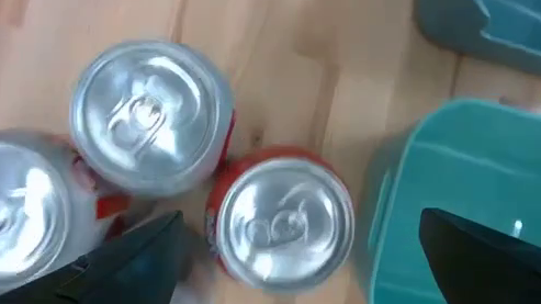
**is the silver-grey can at x=151, y=105 less than 5 inches across
(yes/no)**
Yes.

**The silver-grey can at x=151, y=105 is where the lighter teal bin at x=525, y=173 has to end up. Which way does it move, left or right?**
Left.

**From where the camera sits, is the lighter teal bin at x=525, y=173 closer or farther than the silver-grey can at x=151, y=105?**
Farther.

**In the image, going from the lighter teal bin at x=525, y=173 to the silver-grey can at x=151, y=105, is the direction up or down?**
Up.

**Which direction on screen, down or up, brings the silver-grey can at x=151, y=105 to the red can at x=281, y=217?**
Down.

**Judging by the photo, is the red can at x=281, y=217 more to the left or more to the right than the lighter teal bin at x=525, y=173?**
Left.

**If a person carried the red can at x=281, y=217 to the lighter teal bin at x=525, y=173, would they be moving it farther from the camera or closer to the camera?**
Farther.

**Is the red can at x=281, y=217 narrow enough relative to a 0.9 inches gripper opening? (yes/no)**
No.

